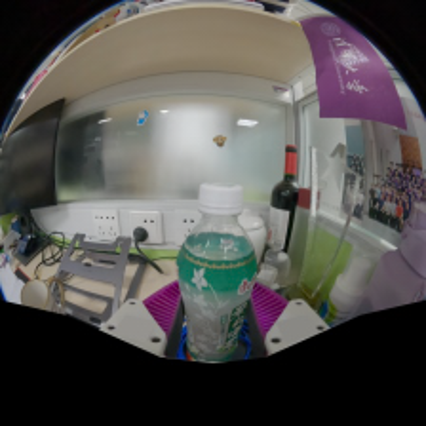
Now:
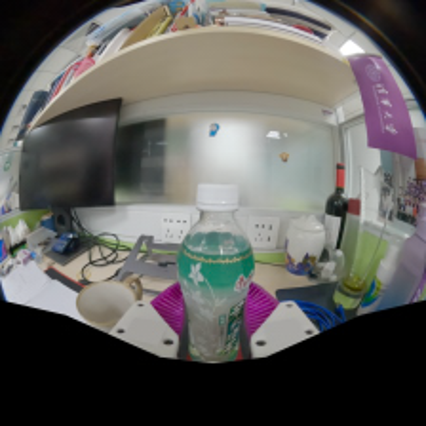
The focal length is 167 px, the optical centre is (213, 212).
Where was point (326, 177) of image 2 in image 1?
[275, 163]
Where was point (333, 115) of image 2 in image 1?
[289, 92]
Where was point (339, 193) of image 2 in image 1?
[288, 181]
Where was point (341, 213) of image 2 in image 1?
[289, 206]
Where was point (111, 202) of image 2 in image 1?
[53, 202]
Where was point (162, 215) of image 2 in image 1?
[94, 212]
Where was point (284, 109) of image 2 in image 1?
[222, 87]
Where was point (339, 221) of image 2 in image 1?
[288, 216]
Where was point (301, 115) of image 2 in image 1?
[244, 92]
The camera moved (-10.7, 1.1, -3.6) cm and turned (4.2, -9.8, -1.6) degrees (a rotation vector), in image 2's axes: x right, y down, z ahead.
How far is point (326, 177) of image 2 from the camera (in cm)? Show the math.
Match in image 1: (275, 163)
Lens distortion: too large to triangulate
Depth ≈ 39.8 cm
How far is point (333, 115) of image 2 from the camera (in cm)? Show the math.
Match in image 1: (289, 92)
Lens distortion: too large to triangulate
Depth ≈ 32.8 cm
